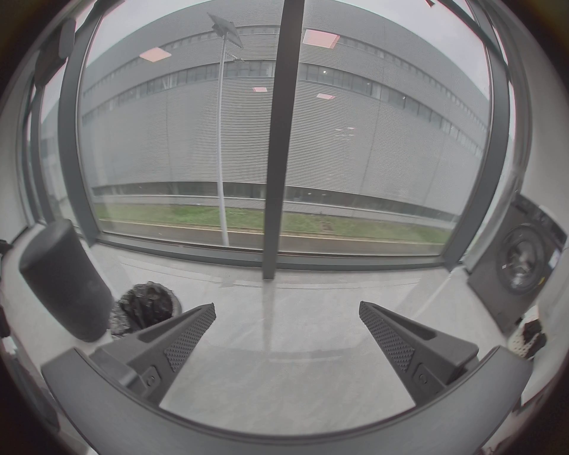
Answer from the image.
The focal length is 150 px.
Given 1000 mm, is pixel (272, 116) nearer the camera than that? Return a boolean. True
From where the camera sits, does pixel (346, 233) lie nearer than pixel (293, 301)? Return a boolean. False
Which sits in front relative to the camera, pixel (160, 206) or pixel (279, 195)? pixel (279, 195)
